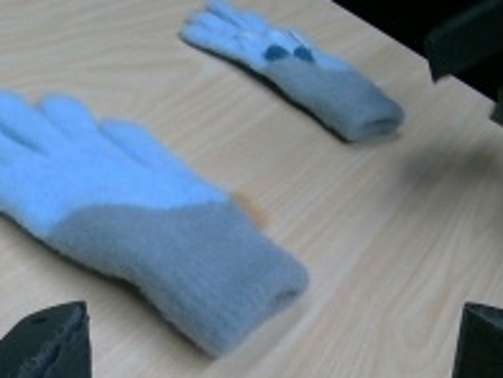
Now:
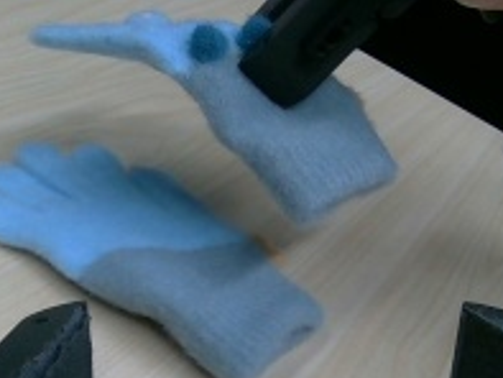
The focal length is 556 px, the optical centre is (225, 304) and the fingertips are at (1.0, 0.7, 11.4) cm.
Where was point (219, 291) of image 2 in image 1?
[201, 252]
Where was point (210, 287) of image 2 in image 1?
[191, 248]
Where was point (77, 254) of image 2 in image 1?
[46, 211]
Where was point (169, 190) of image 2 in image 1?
[147, 144]
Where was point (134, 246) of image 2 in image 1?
[108, 203]
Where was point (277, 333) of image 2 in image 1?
[261, 297]
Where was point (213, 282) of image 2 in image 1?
[193, 242]
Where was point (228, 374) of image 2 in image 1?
[210, 340]
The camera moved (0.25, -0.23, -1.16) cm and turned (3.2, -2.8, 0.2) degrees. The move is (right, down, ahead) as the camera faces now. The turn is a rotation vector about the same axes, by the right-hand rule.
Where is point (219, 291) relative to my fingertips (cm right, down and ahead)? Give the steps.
Match in image 1: (201, 252)
Lens distortion: small
With the camera's turn undone = (201, 252) rotated by (-3.2, 2.8, -0.2) degrees = (228, 283)
Parallax in x = 228 - 219 = 9 px, too small to triangulate
Estimated depth ~ 18.6 cm
Right of the camera = (x - centre x) * depth / focal length = (219 - 225) * 18.6 / 556 = -0.2 cm
Down from the camera = (y - centre y) * depth / focal length = (291 - 304) * 18.6 / 556 = -0.4 cm
From the fingertips = (right, down, depth) - fingertips = (-0.2, -0.4, 18.6) - (1.0, 0.7, 11.4) = (-1.2, -1.1, 7.2) cm
Would the fingertips close on that exact spot? no
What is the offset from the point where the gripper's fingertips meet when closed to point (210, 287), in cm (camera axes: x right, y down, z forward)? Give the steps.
Match in image 1: (191, 248)
Lens distortion: small
With the camera's turn undone = (191, 248) rotated by (-3.2, 2.8, -0.2) degrees = (218, 279)
Parallax in x = 218 - 210 = 8 px, too small to triangulate
Estimated depth ~ 18.6 cm
Right of the camera = (x - centre x) * depth / focal length = (210 - 225) * 18.6 / 556 = -0.5 cm
Down from the camera = (y - centre y) * depth / focal length = (287 - 304) * 18.6 / 556 = -0.6 cm
From the fingertips = (right, down, depth) - fingertips = (-0.5, -0.6, 18.6) - (1.0, 0.7, 11.4) = (-1.5, -1.3, 7.2) cm
Would the fingertips close on that exact spot? no
